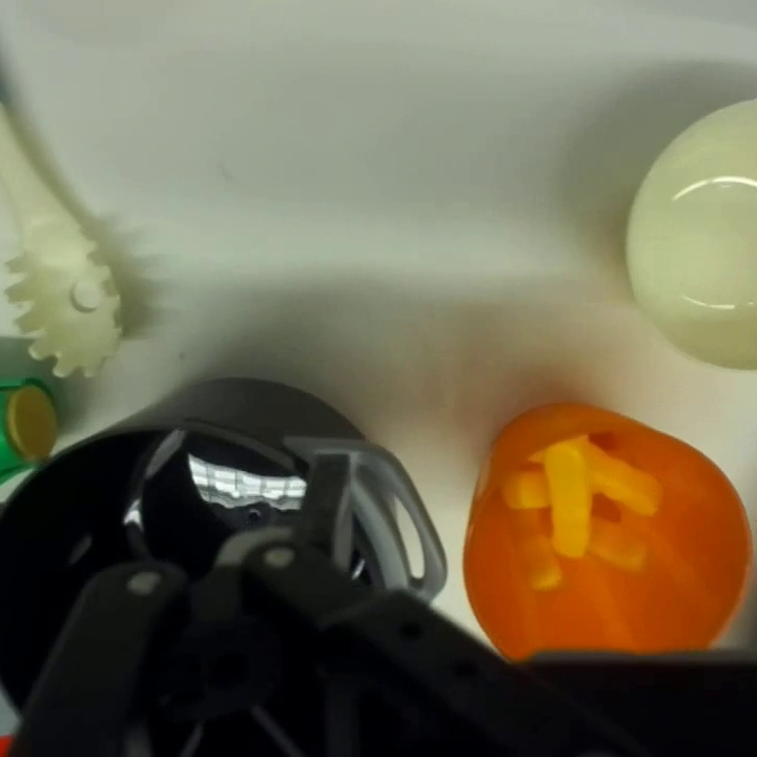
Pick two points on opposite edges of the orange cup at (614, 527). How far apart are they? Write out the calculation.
Actual size: about 7.9 cm
Opposite edges: (467, 535), (746, 520)
Size in the image = sqrt((746 - 467)^2 + (535 - 520)^2) = 279 px
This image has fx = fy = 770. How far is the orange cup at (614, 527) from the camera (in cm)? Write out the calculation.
Distance from the camera = focal length * actual size / size in the image = 770 * 7.9 / 279 = 21.8 cm
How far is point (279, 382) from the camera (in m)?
0.282
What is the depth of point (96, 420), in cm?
28.8
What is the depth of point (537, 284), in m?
0.271
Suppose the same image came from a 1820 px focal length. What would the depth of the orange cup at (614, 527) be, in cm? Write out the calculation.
Distance from the camera = focal length * actual size / size in the image = 1820 * 7.9 / 279 = 51.5 cm
